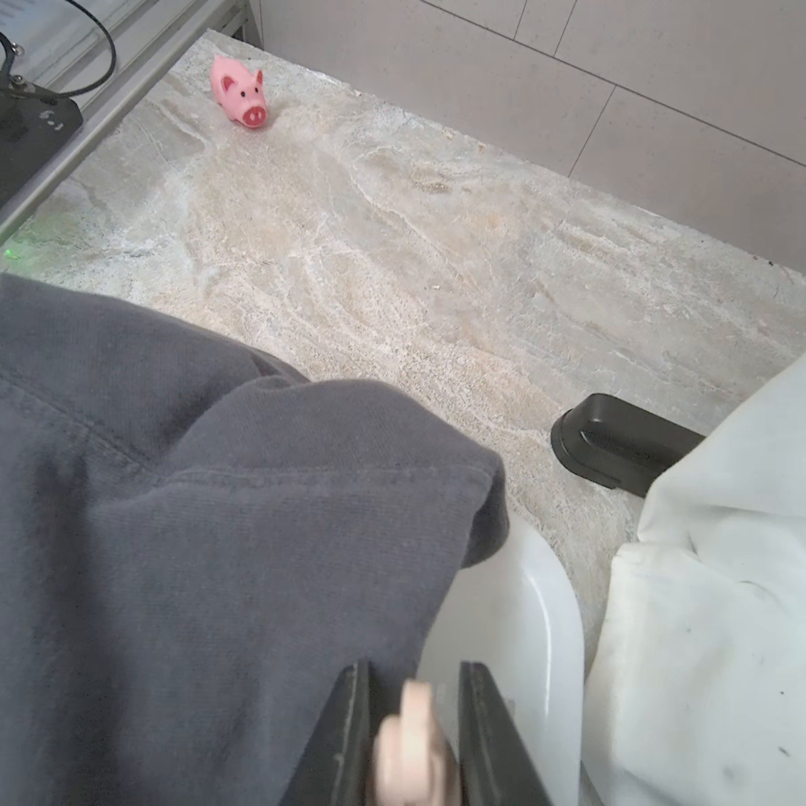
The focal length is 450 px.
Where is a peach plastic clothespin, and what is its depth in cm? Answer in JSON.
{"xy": [415, 747], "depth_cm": 7.0}
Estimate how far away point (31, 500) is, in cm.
10.9
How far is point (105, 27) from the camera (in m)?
0.365
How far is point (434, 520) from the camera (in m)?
0.113
